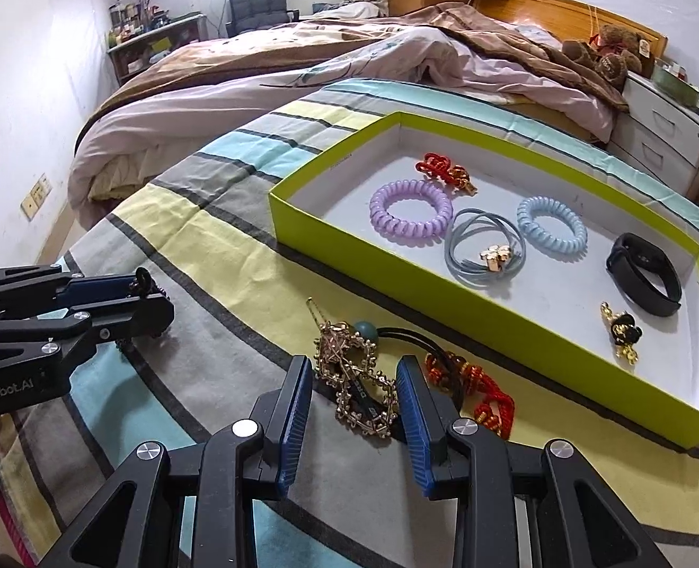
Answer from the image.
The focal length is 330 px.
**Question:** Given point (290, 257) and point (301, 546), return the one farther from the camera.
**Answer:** Point (290, 257).

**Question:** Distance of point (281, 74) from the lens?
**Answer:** ~55.6 cm.

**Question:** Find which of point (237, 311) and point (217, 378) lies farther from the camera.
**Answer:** Point (237, 311).

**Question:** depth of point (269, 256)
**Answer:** ~18.2 cm.

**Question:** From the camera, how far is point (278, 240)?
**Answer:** ~18.8 cm.

